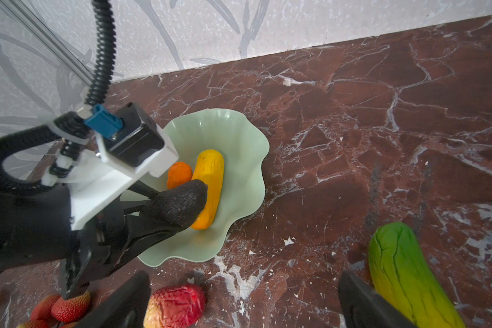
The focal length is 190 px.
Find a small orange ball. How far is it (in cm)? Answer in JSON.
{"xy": [180, 172], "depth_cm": 30.1}
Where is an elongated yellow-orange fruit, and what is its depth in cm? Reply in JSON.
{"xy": [208, 172], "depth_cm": 27.8}
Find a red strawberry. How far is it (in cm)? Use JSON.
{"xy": [69, 310], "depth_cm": 25.7}
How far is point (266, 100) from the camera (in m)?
0.381
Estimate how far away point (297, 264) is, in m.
0.229
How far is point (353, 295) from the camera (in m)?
0.082
